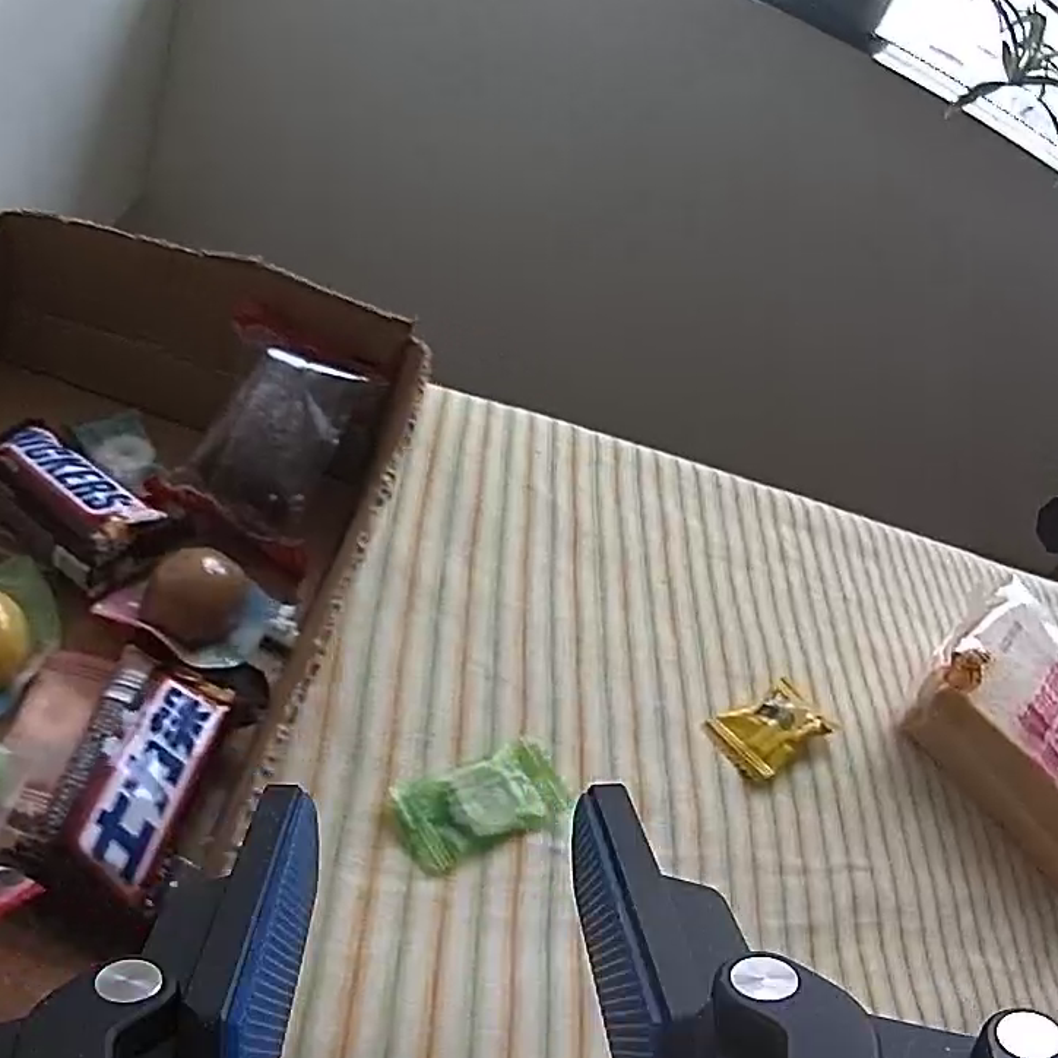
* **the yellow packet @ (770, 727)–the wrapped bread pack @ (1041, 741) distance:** 4.4 inches
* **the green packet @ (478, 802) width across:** 0.9 inches
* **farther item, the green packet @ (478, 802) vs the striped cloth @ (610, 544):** the striped cloth
